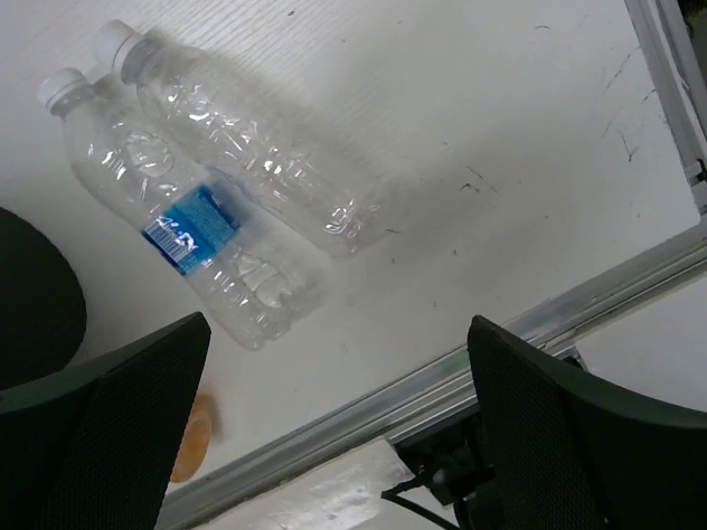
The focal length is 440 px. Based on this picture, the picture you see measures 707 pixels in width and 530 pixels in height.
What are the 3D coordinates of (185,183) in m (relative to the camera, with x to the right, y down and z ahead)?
(-0.131, -0.063, 0.342)

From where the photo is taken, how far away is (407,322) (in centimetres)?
39.2

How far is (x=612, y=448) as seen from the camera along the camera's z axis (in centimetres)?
6.5

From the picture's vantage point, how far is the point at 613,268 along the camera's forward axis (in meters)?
0.370

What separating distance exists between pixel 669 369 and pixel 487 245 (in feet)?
0.751

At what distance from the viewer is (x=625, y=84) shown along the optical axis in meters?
0.313

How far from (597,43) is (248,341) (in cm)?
36.1

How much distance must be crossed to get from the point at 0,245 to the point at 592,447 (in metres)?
0.392

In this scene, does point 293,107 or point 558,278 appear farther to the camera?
point 558,278

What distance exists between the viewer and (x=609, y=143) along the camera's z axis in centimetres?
32.9

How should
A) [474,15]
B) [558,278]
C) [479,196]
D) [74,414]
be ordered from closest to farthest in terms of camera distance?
[74,414]
[474,15]
[479,196]
[558,278]

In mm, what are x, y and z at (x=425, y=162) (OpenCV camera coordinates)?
(55, -78, 336)

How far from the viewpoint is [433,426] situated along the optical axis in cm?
43.9

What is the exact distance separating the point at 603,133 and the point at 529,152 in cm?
5.5

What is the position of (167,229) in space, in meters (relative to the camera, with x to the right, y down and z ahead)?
(-0.126, -0.024, 0.295)

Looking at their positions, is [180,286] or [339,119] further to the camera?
[180,286]

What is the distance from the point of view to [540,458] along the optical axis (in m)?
0.090

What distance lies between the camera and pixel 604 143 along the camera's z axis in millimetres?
329

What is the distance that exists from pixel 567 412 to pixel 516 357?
0.025 m

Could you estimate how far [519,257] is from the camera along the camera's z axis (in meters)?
0.366

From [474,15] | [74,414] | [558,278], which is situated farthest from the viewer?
[558,278]

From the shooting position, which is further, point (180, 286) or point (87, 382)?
point (180, 286)

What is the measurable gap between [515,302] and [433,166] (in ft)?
0.469
